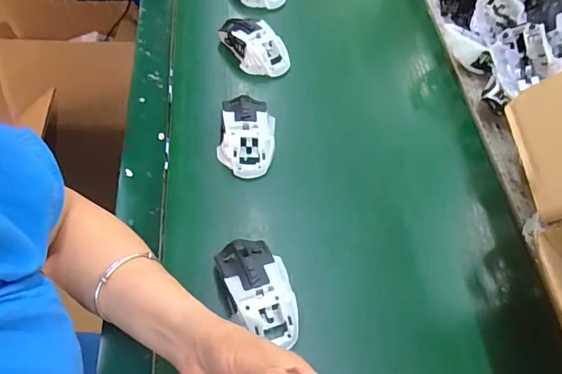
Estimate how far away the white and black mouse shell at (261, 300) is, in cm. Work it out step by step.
Endpoints: (244, 238), (282, 348)
Actual size: about 11.0 cm
Apparent size = sqrt((282 - 244)^2 + (348 - 238)^2) = 116 px
Focal length: about 430 px
Depth = focal length * actual size / apparent size = 430 * 11.0 / 116 = 40.8 cm
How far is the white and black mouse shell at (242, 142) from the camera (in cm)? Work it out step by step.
Endpoints: (245, 95), (245, 179)
Actual size: about 10.0 cm
Apparent size = 179 - 95 = 84 px
Depth = focal length * actual size / apparent size = 430 * 10.0 / 84 = 51.2 cm
